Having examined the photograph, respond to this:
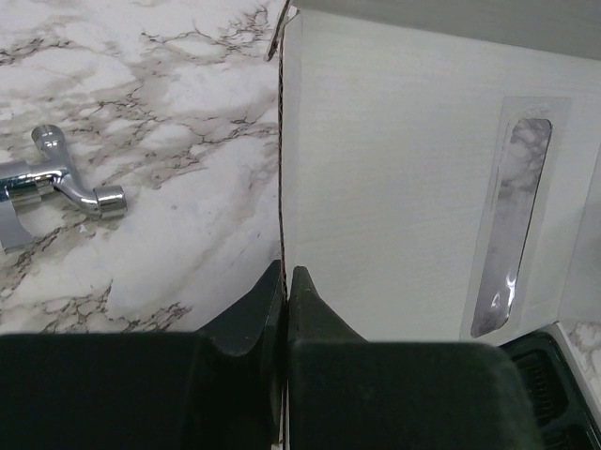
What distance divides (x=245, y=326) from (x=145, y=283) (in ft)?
0.69

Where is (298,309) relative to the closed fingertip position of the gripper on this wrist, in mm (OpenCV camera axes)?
(5, 2, -54)

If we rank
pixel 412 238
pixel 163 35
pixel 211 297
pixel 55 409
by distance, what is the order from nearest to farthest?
1. pixel 55 409
2. pixel 412 238
3. pixel 211 297
4. pixel 163 35

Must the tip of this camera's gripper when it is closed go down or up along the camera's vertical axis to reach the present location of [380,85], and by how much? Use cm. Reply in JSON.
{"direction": "up", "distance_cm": 8.3}

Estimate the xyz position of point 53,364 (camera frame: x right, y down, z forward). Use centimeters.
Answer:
(-2.2, 1.2, 3.2)

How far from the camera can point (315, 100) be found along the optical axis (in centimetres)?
15.3

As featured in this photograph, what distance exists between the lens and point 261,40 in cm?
39.8

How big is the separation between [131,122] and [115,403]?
1.064 ft

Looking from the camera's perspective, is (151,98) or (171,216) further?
(151,98)

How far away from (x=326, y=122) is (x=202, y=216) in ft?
0.57

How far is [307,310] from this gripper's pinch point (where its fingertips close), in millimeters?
55

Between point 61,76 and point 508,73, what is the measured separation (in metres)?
0.33

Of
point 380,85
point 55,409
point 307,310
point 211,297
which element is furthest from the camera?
point 211,297

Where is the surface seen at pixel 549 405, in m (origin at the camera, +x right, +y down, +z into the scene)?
(0.200, 0.143, 0.294)

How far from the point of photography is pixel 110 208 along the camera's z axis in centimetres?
26.2

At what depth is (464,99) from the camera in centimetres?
19.0

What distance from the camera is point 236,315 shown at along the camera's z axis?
3.61 inches

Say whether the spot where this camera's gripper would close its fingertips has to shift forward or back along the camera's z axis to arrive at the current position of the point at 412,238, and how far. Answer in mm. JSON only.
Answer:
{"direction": "forward", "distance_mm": 52}

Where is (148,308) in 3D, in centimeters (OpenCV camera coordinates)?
(-10.9, 5.6, 26.0)

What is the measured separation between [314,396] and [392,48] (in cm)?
16.6

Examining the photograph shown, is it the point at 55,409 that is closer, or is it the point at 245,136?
the point at 55,409

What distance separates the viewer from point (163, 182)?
0.30 m

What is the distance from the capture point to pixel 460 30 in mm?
173

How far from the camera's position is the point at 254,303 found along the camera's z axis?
10.0cm

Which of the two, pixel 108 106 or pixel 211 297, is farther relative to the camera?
pixel 108 106

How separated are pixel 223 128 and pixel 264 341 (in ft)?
0.97

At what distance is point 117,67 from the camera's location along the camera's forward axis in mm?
323
